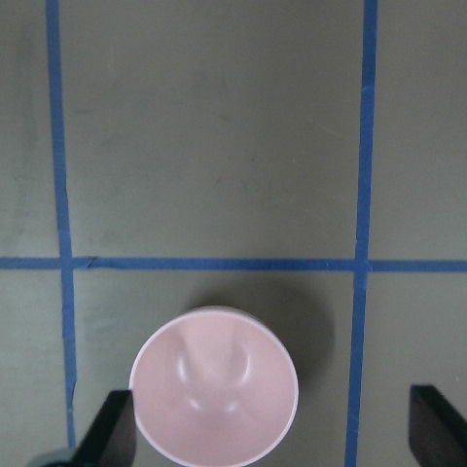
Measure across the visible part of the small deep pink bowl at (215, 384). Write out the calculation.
True span ≈ 11.8 cm
Opposite edges: (129, 386), (297, 386)
Span in the image = 297 - 129 = 168 px
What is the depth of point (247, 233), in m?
0.354
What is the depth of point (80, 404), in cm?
38.1
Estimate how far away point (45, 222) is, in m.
0.357
